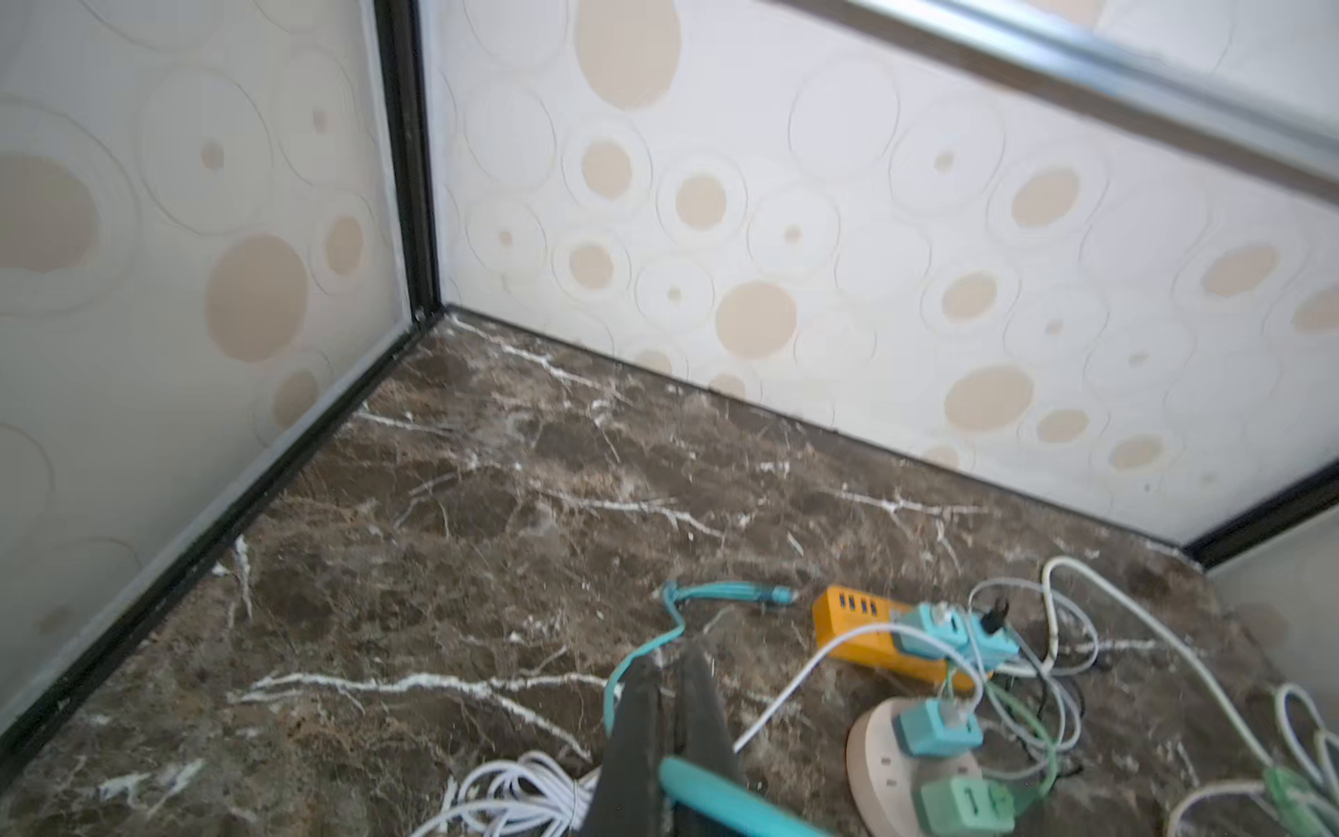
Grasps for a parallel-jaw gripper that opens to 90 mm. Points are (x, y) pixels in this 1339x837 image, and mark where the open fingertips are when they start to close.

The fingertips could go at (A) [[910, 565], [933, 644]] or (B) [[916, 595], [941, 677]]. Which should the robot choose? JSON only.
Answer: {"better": "B", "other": "finger_hits_object"}

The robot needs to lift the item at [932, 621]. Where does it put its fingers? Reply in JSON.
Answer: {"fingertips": [[911, 596], [1002, 671]]}

